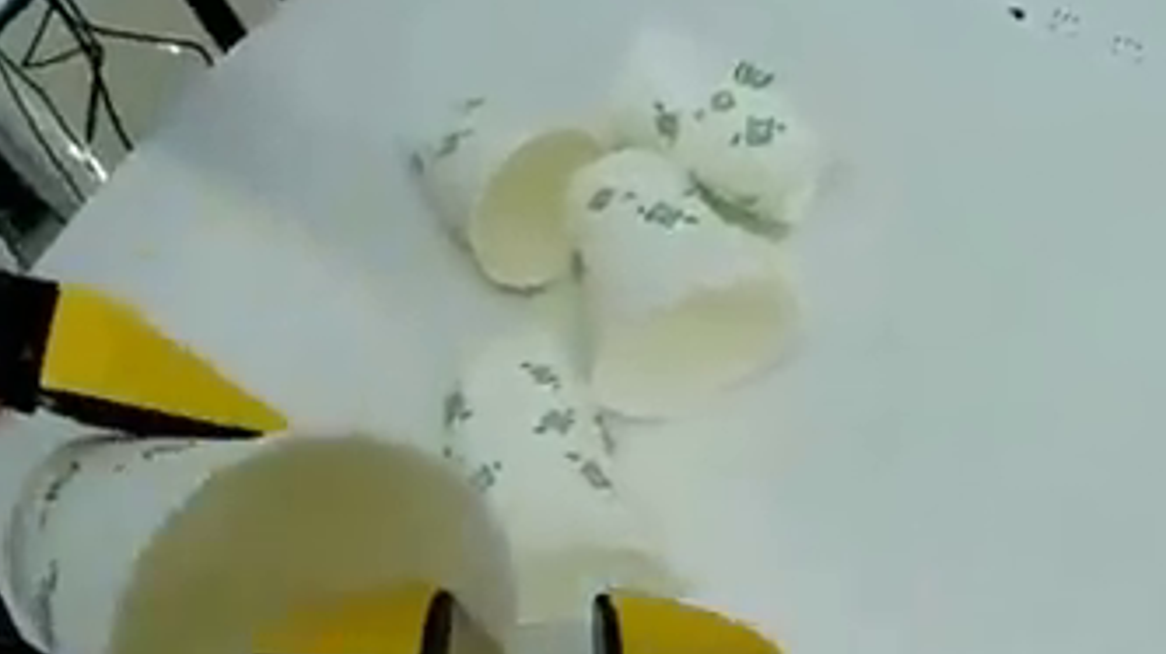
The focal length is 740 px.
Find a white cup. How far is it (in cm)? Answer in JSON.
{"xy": [695, 309], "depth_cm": 24.0}
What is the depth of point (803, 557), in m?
0.226
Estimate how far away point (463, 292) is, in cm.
33.7
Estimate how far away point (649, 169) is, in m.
0.280
